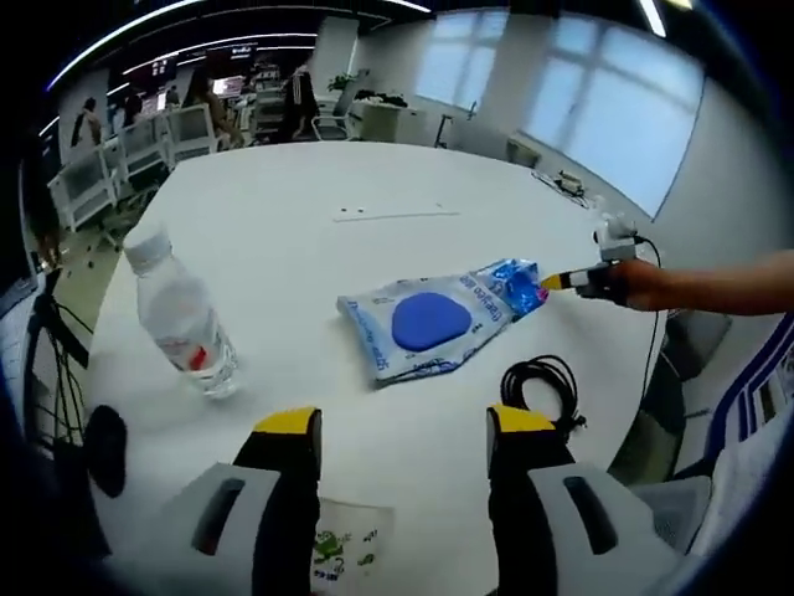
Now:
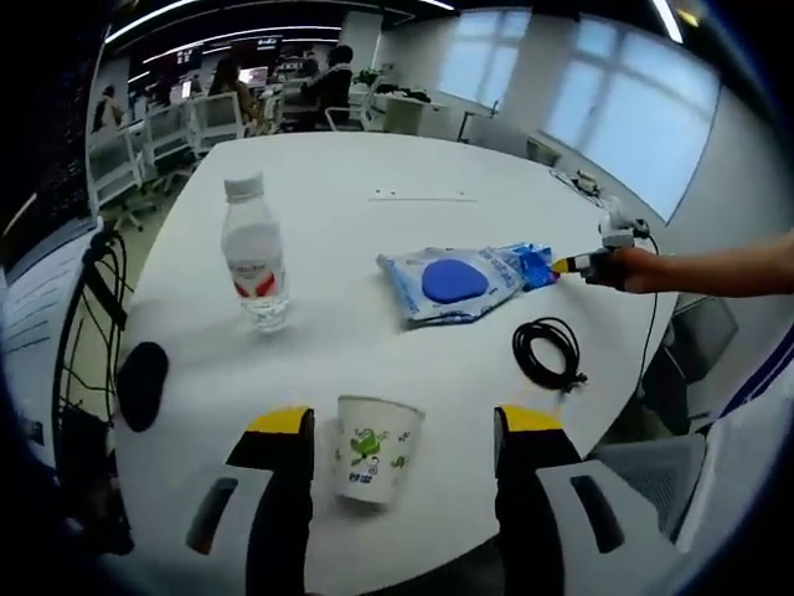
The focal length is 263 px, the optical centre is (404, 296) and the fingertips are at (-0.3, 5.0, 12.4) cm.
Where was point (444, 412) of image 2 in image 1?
[426, 474]
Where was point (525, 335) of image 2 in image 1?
[516, 377]
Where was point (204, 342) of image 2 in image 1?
[158, 406]
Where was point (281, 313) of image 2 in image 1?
[230, 375]
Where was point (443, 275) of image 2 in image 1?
[418, 313]
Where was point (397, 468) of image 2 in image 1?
[372, 542]
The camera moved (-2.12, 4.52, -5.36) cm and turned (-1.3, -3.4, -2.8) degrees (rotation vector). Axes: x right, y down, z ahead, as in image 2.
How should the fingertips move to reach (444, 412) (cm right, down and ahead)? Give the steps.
In image 1: (426, 474)
Lens distortion: too large to triangulate
Depth by eye ≈ 24.6 cm
Right of the camera ≈ 4.0 cm
Down from the camera ≈ 11.8 cm
From the fingertips = (right, down, depth) - fingertips = (4.0, 11.8, 24.6) - (-0.3, 5.0, 12.4) = (4.3, 6.8, 12.2) cm
If I closed now, would that point be between the fingertips? no
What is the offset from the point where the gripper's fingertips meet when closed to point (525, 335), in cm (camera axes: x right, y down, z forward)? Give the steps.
In image 1: (516, 377)
Lens distortion: too large to triangulate
Depth by eye ≈ 32.9 cm
Right of the camera ≈ 16.4 cm
Down from the camera ≈ 5.4 cm
From the fingertips = (right, down, depth) - fingertips = (16.4, 5.4, 32.9) - (-0.3, 5.0, 12.4) = (16.7, 0.4, 20.5) cm
If I closed now, would that point be between the fingertips? no
